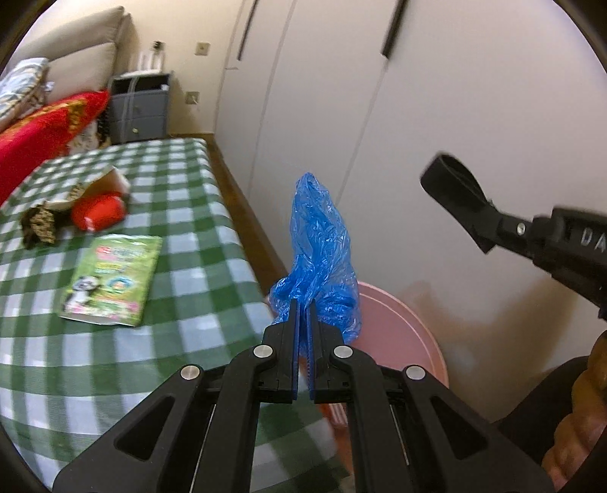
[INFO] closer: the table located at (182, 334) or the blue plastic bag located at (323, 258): The blue plastic bag.
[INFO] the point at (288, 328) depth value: 4 in.
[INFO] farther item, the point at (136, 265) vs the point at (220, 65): The point at (220, 65).
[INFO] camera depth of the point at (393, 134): 11 in.
